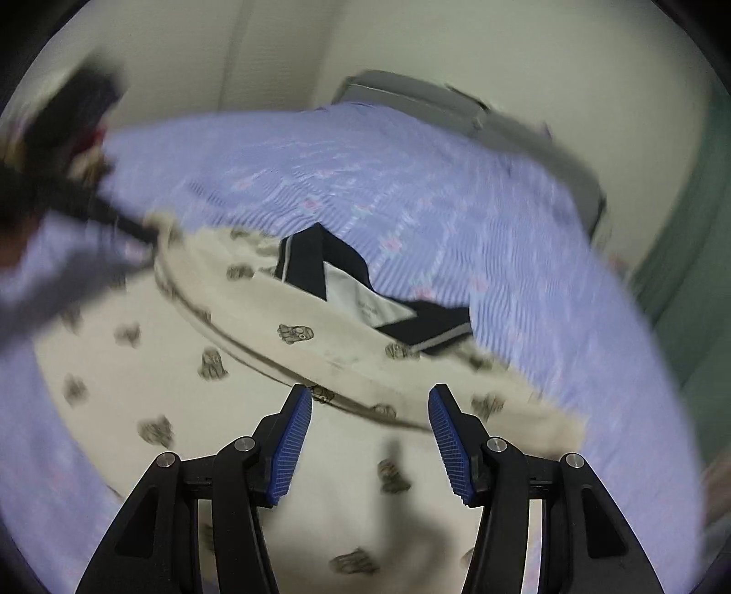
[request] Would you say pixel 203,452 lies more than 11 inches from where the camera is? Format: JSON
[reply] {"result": false}
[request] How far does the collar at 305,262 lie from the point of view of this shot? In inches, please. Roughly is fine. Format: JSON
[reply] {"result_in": 9}
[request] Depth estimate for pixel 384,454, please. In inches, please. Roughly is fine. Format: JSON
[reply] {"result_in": 6}
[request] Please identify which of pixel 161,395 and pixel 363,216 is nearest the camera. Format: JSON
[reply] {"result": "pixel 161,395"}
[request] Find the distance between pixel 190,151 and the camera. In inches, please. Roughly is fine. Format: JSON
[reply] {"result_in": 15}
